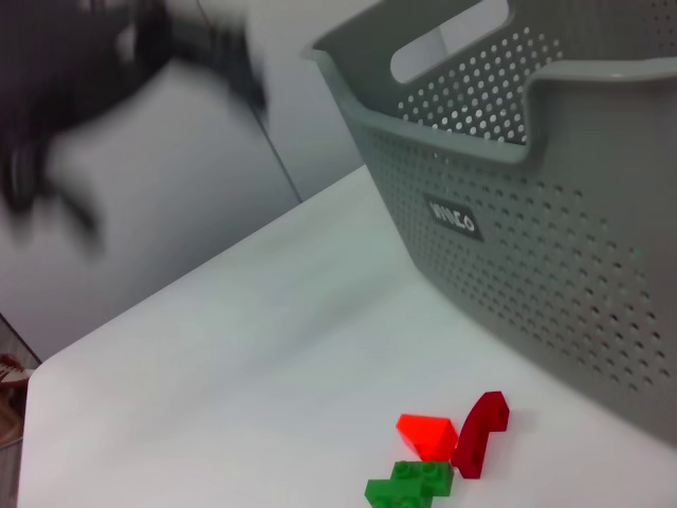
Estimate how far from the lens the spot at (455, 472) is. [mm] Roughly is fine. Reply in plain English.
The estimated depth of the spot at (455, 472) from the camera is 347 mm.
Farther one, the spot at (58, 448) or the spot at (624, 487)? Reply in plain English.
Of the spot at (58, 448) and the spot at (624, 487), the one with the larger depth is the spot at (58, 448).
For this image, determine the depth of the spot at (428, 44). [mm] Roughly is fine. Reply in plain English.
The scene depth at the spot at (428, 44) is 786 mm.
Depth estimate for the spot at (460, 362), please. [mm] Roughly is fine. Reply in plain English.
From the lens, the spot at (460, 362) is about 415 mm away.
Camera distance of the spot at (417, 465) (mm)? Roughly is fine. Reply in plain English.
Relative to the camera, the spot at (417, 465) sits at a depth of 348 mm.
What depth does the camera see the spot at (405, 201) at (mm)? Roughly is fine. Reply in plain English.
Seen from the camera, the spot at (405, 201) lies at a depth of 422 mm.
